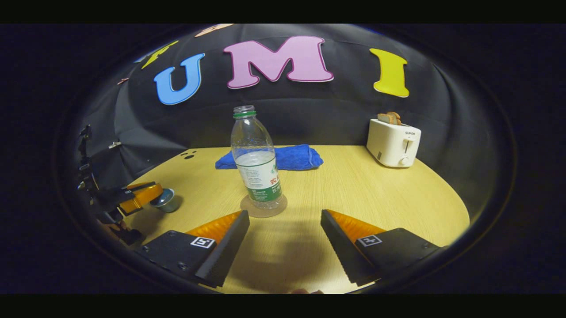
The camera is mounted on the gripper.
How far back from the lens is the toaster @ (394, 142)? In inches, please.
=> approximately 10.8 in
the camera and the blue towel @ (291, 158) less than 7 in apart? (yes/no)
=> no
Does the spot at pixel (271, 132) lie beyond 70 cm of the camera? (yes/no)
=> no
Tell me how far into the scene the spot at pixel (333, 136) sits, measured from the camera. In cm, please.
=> approximately 49.8 cm
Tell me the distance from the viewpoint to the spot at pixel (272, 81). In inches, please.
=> approximately 14.2 in
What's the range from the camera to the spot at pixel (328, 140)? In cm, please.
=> approximately 51.2 cm
